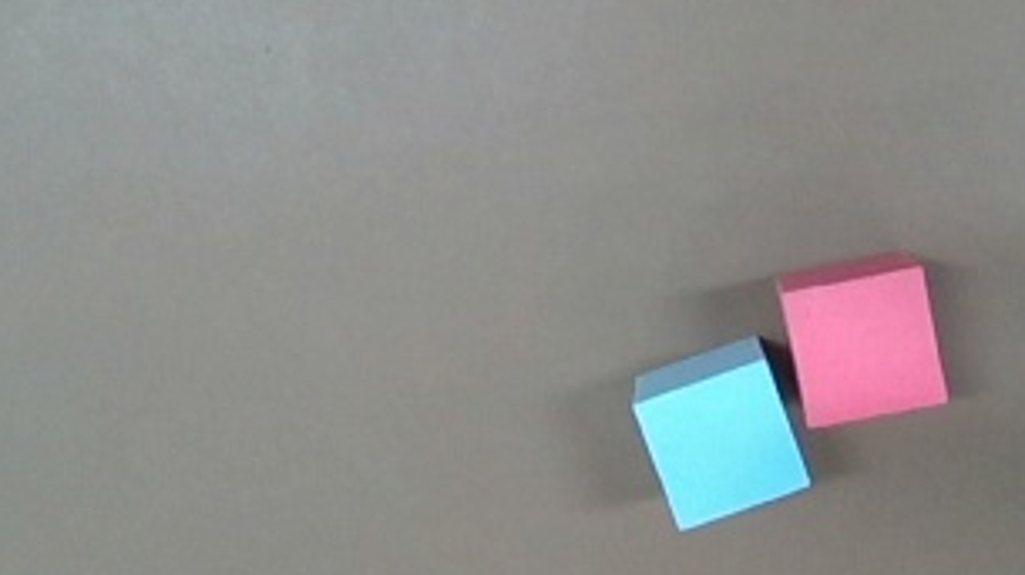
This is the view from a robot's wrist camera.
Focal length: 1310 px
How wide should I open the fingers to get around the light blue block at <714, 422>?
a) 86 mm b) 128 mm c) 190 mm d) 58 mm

d

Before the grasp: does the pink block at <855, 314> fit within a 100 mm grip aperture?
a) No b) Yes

b

